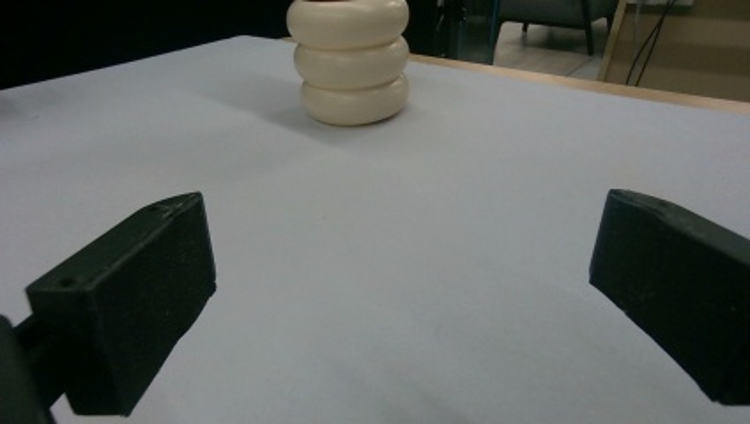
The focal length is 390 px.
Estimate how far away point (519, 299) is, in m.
0.18
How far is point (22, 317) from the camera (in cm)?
18.5
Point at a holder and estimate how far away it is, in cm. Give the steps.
Position in the image: (352, 60)
Edges: (294, 62), (405, 62)
Size in the image = 405 - 294 = 111 px
Physical size ≈ 9.6 cm
Depth = focal length × physical size / size in the image = 390 × 9.6 / 111 = 33.7 cm
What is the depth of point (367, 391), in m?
0.14
